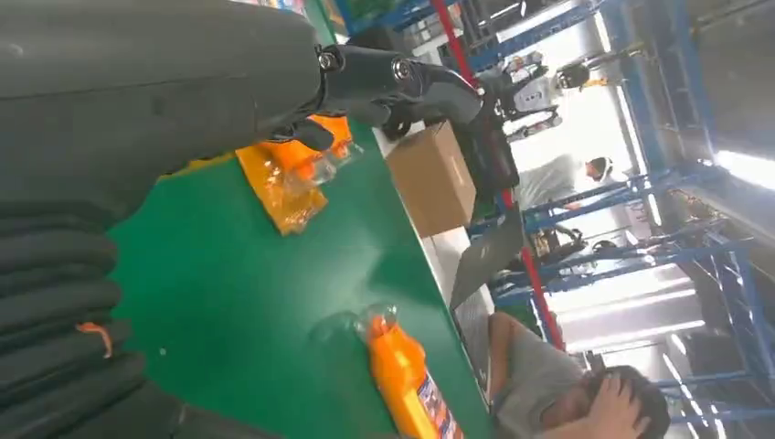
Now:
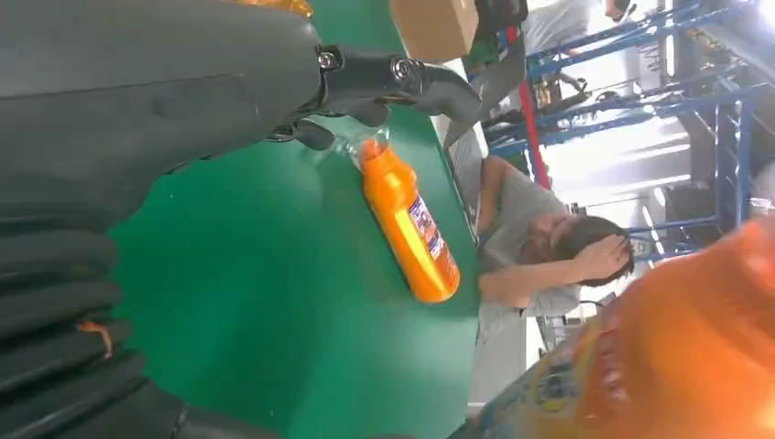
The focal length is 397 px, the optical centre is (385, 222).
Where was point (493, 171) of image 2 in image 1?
[502, 328]
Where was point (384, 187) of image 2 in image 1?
[392, 367]
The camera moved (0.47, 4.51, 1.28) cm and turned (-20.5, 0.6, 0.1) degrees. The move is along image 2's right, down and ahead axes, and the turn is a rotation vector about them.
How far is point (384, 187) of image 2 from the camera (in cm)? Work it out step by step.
Match in image 1: (392, 367)
Lens distortion: small
Corrected for the turn = (392, 367) rotated by (20.5, -0.6, -0.1) degrees = (388, 219)
Shift in y = 219 − 187 = 32 px
Pixels from centre = 219 − 222 = -3 px
Depth = (focal length × move down − pixels from centre × move ahead) ÷ shift = (397 × 4.51 − (-3) × 1.28) ÷ 32 = (1790.47 − (-3.84)) ÷ 32 = 1794.31 ÷ 32 = 56.1 cm
